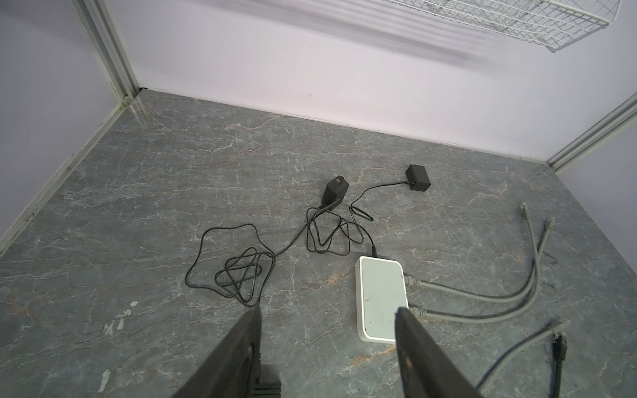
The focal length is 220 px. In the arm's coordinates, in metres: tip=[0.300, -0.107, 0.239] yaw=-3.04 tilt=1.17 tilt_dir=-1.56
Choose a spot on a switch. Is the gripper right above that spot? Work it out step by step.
Switch: pixel (379, 293)
Where the gripper would land: (277, 370)
Gap right in the image ≈ 0.133 m
Gap up in the image ≈ 0.083 m
Image right, in the arm's axes = (cos(yaw), sin(yaw)) = (cos(-3.04), sin(-3.04)) = (-0.995, -0.101)
Image up, in the arm's axes = (-sin(yaw), cos(yaw)) = (0.101, -0.995)
Move = gap right × image right + gap up × image up = 0.133 × (-0.995, -0.101) + 0.083 × (0.101, -0.995) = (-0.124, -0.096) m
Goal = tip + move = (0.300, -0.107) + (-0.124, -0.096) = (0.176, -0.203) m
Distance to move = √((-0.124)² + (-0.096)²) = 0.157 m
Lined up (within 0.02 m)? 0.157 ≥ 0.02, so no
